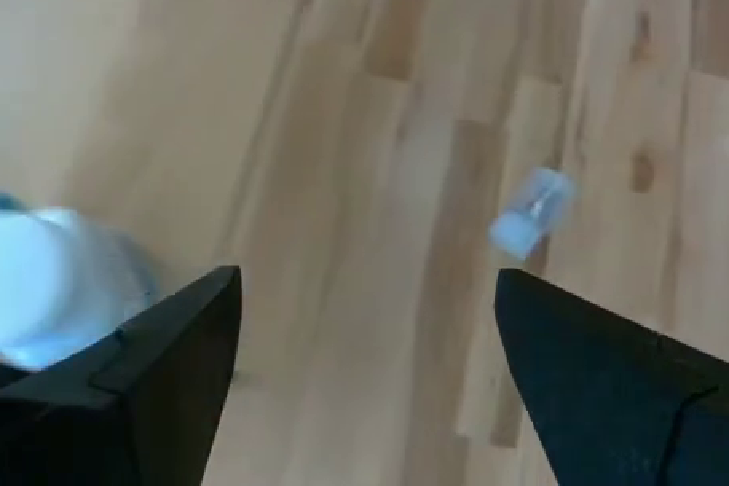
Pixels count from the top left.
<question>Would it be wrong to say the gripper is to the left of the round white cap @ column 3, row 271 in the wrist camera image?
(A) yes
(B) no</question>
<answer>A</answer>
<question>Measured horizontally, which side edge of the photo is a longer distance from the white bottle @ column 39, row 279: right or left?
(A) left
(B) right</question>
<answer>B</answer>
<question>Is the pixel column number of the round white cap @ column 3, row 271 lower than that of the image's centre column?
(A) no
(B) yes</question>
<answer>B</answer>
